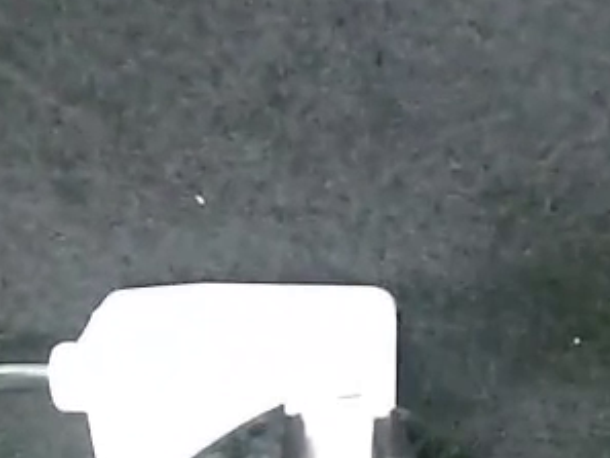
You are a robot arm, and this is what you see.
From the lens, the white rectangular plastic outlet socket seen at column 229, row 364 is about 0.147 meters away.
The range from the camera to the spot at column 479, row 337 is 0.152 meters.
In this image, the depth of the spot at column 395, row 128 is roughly 0.139 meters.
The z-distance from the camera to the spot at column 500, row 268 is 0.147 meters.
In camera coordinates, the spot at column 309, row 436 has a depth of 0.134 meters.
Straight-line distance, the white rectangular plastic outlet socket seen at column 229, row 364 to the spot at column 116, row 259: 0.026 meters.
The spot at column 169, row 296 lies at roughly 0.155 meters from the camera.
